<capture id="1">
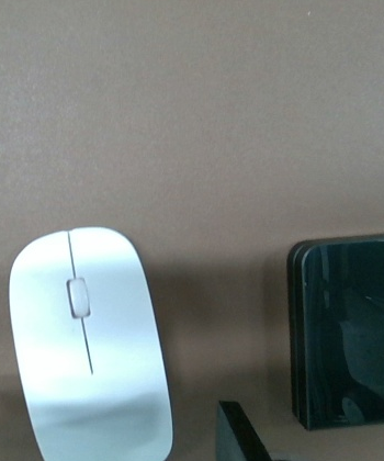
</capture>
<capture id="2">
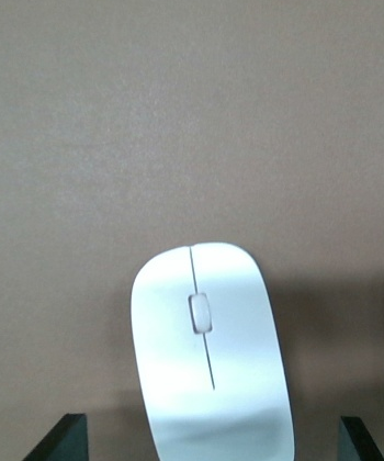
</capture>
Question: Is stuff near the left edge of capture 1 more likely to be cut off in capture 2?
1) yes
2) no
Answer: 2

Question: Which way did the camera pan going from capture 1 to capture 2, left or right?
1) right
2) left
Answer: 2

